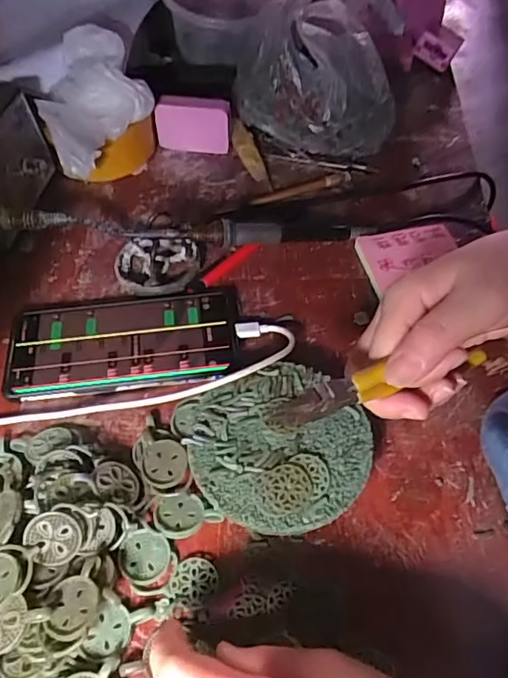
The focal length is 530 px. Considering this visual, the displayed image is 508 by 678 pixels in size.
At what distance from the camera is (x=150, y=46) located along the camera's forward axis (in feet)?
1.973

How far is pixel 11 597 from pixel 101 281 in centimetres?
25.0

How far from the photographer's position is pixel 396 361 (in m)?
0.270

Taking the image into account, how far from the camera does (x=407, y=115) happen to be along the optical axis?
2.002 feet

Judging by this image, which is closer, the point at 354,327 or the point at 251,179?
the point at 354,327

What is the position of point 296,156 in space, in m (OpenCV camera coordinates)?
(0.043, -0.184, 0.545)

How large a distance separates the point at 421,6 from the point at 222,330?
0.559 metres

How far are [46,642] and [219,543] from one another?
0.101m

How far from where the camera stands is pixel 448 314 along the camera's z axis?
0.268 metres

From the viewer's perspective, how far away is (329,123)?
505 mm

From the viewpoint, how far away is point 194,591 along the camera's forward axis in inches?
11.34

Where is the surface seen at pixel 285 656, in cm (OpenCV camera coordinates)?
(1.4, 14.1, 23.4)

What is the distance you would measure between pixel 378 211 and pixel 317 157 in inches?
3.64

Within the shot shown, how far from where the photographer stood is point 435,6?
0.698m

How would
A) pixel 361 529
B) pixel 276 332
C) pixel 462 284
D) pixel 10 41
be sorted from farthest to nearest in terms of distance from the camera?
1. pixel 10 41
2. pixel 276 332
3. pixel 361 529
4. pixel 462 284

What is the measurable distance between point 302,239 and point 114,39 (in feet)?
0.833

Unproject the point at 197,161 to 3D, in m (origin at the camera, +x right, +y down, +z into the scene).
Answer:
(-0.057, -0.180, 0.547)

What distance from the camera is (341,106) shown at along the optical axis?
1.648 ft

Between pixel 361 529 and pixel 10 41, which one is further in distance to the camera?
pixel 10 41

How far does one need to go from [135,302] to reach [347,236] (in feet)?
0.621

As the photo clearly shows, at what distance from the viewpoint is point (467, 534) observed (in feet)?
1.025

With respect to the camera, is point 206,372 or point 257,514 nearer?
point 257,514

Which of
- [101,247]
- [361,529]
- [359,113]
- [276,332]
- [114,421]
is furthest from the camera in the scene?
[359,113]
